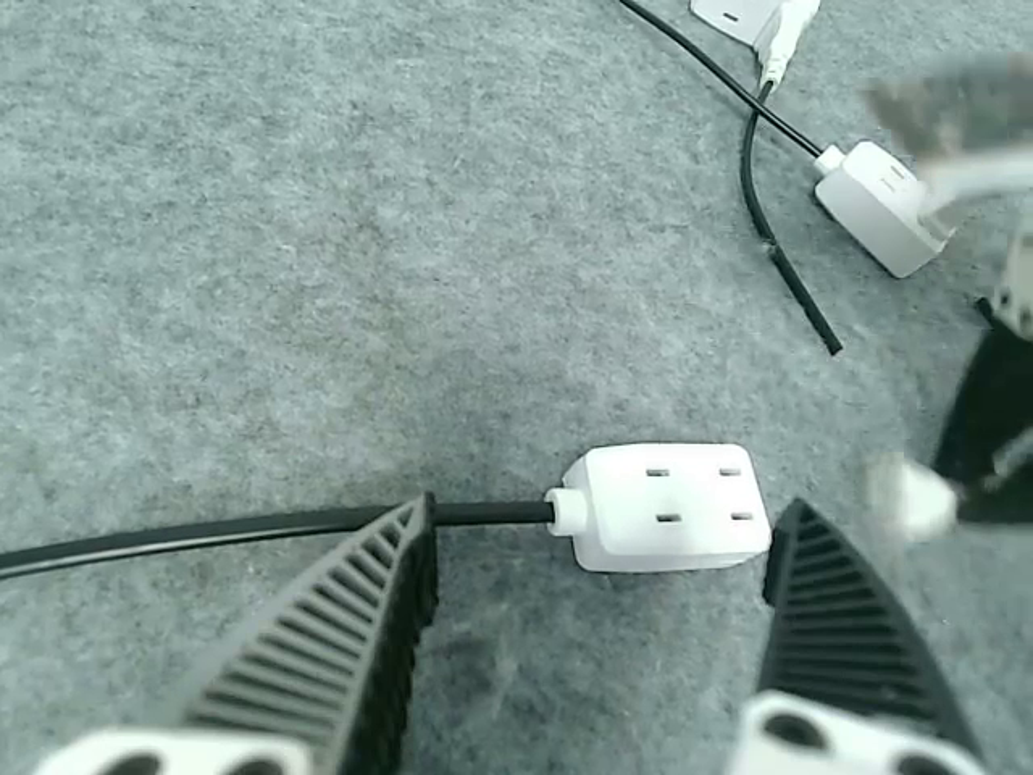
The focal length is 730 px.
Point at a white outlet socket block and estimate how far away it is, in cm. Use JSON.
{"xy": [639, 507], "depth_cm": 17.6}
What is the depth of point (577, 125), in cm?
26.6
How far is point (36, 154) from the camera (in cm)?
19.3
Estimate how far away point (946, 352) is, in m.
0.268
